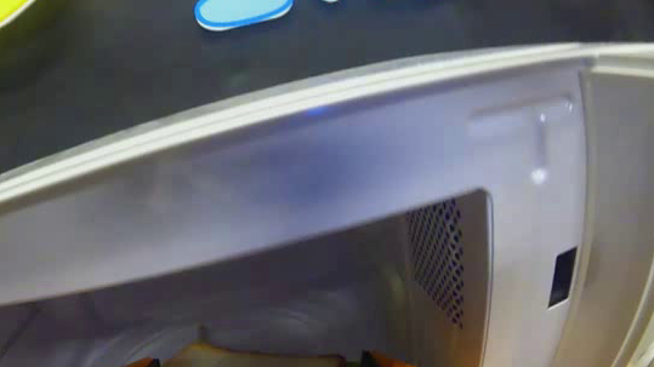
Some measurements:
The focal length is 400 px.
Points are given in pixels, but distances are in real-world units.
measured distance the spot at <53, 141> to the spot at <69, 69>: 92mm
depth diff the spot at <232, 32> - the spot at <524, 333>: 266mm
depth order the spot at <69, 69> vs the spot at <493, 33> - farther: The spot at <493, 33>
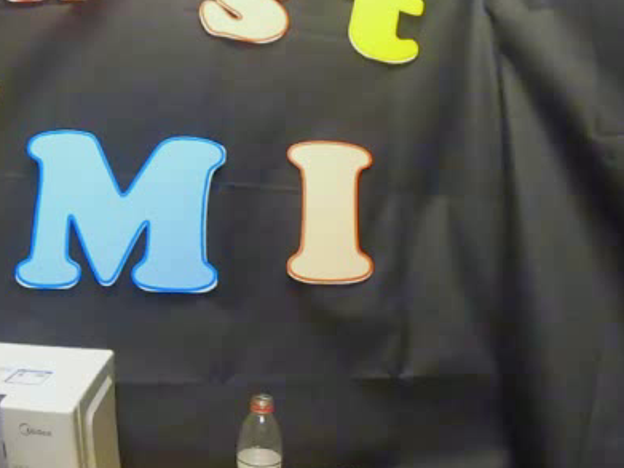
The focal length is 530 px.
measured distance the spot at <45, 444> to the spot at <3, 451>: 65mm
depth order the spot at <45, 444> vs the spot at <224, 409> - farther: The spot at <224, 409>
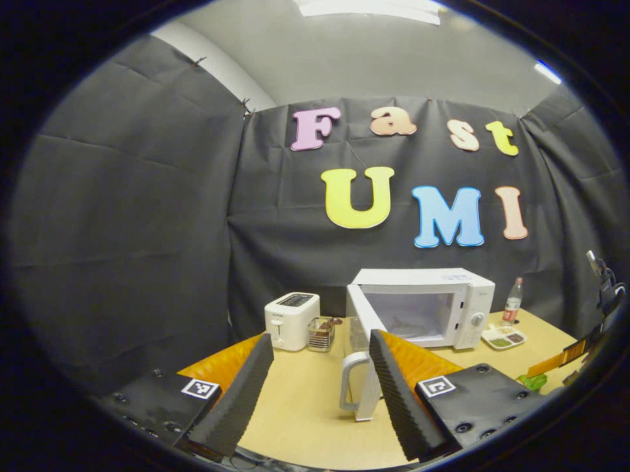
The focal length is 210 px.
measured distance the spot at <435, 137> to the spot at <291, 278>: 1134mm
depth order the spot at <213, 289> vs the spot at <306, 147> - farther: The spot at <306, 147>
